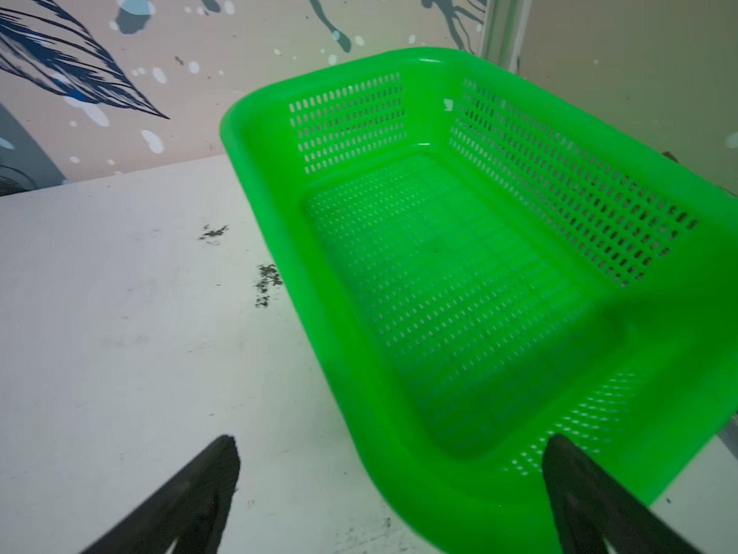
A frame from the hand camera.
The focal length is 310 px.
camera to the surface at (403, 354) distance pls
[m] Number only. 0.239
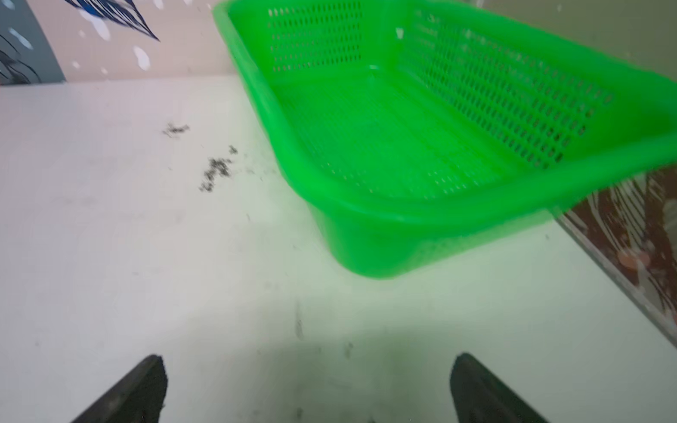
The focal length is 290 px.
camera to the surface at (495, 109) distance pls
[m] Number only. 0.286
